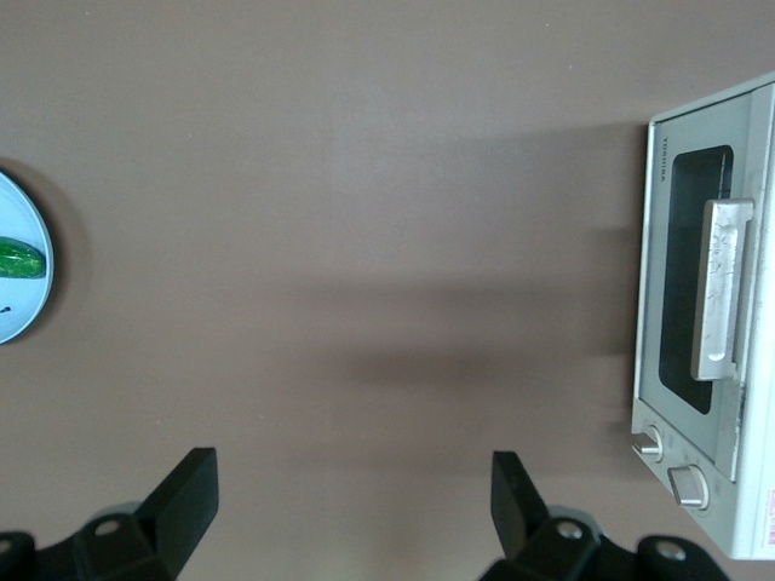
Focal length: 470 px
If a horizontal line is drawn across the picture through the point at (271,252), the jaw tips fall below it.
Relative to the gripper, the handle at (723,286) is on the right.
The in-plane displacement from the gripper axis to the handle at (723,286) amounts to 0.248 metres right and 0.034 metres up.
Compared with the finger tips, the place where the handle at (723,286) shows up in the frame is higher.
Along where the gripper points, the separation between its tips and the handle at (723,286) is 0.186 metres.
